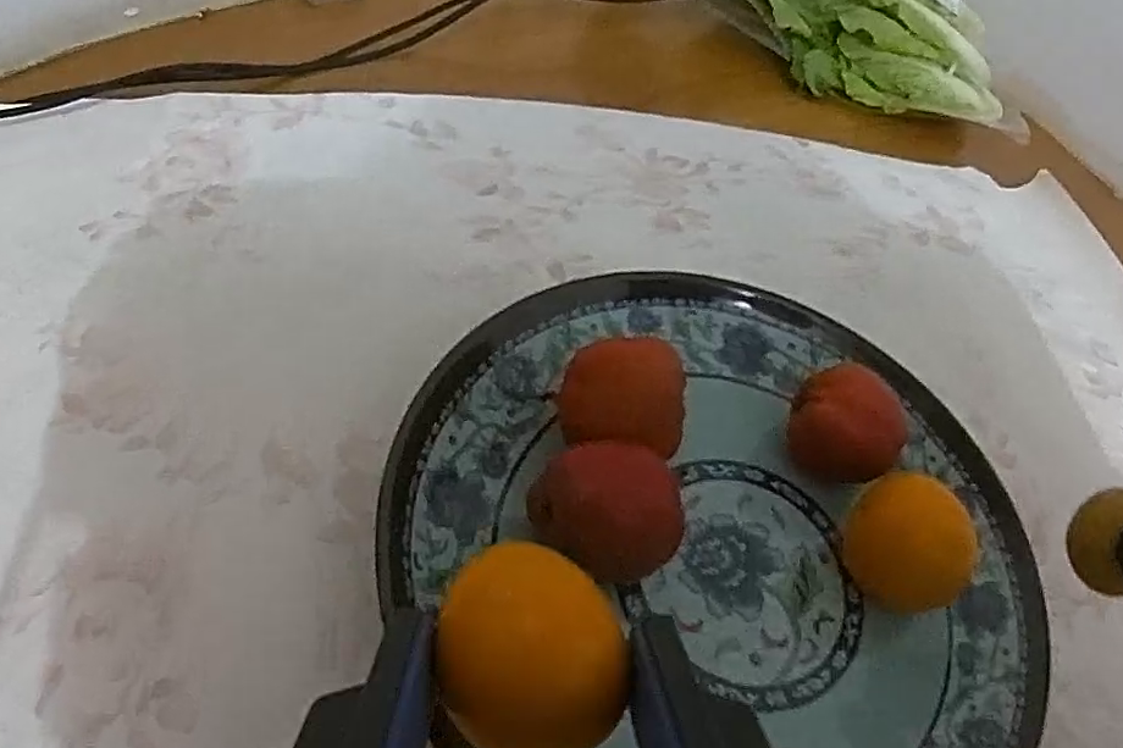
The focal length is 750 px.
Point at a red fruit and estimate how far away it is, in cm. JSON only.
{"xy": [606, 502], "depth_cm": 14.6}
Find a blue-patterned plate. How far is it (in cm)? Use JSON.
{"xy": [924, 712], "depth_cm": 15.8}
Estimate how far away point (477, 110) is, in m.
0.295
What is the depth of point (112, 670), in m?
0.135
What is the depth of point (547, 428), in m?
0.185
